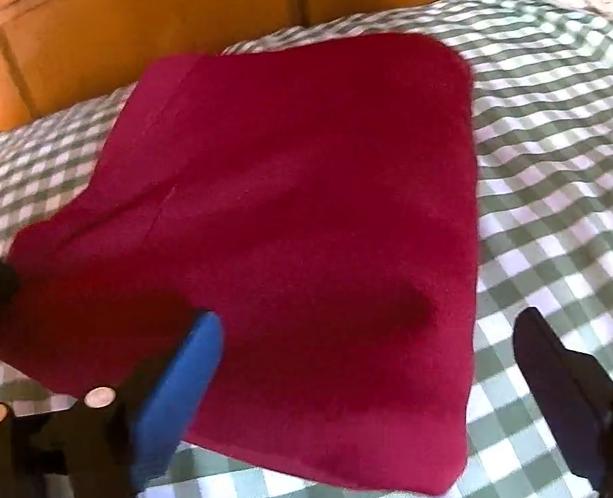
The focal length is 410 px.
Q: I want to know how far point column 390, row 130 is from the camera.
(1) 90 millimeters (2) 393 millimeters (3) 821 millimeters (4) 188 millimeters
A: (4) 188 millimeters
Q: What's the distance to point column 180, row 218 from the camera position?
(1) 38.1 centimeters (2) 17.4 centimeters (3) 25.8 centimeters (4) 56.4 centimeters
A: (2) 17.4 centimeters
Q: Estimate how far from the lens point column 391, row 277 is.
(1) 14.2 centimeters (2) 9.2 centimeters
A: (1) 14.2 centimeters
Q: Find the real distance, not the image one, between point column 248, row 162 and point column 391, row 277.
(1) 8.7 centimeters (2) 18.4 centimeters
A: (1) 8.7 centimeters
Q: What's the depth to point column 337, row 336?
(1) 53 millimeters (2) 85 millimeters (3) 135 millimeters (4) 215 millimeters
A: (3) 135 millimeters
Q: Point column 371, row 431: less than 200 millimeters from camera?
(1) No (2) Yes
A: (2) Yes
